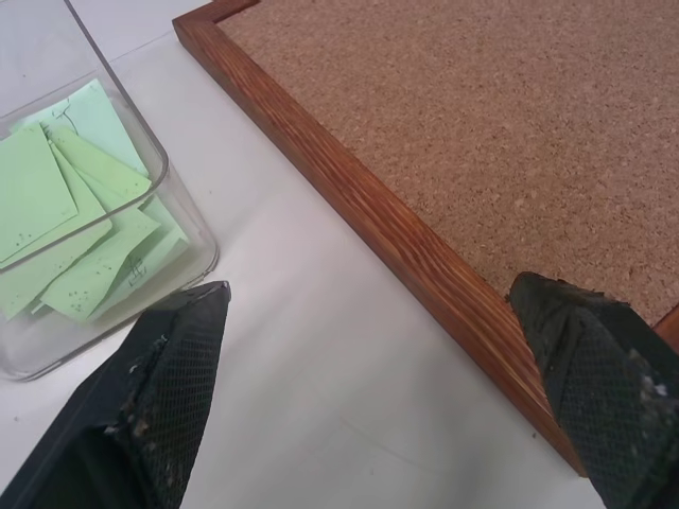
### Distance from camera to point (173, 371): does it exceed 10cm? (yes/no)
no

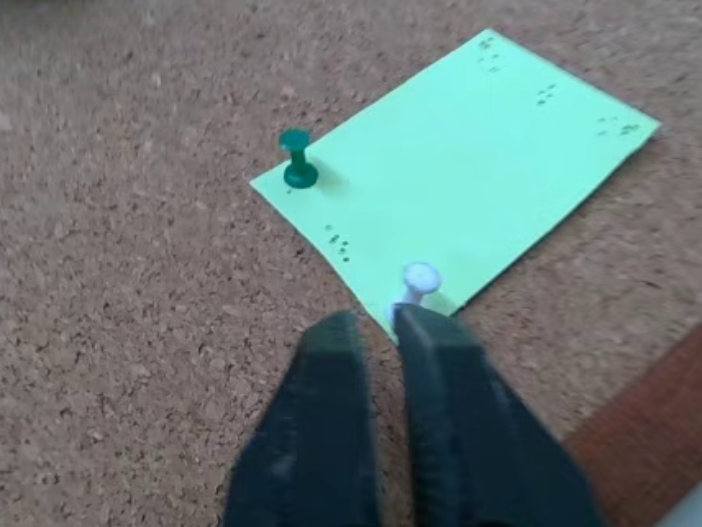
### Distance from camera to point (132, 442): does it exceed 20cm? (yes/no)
no

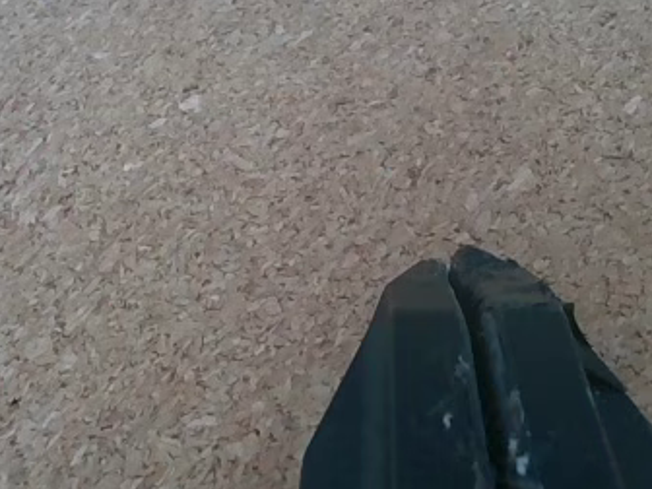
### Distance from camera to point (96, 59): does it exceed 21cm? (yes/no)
no

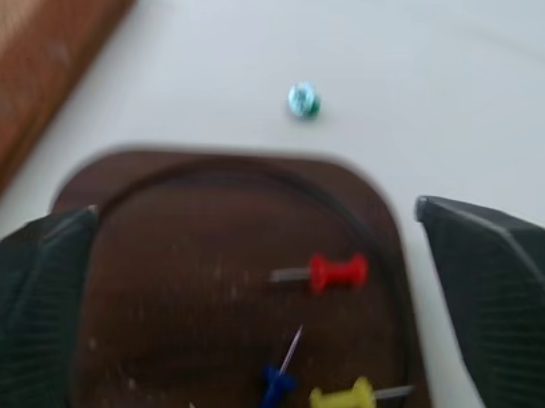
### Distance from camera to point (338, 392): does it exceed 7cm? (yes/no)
yes

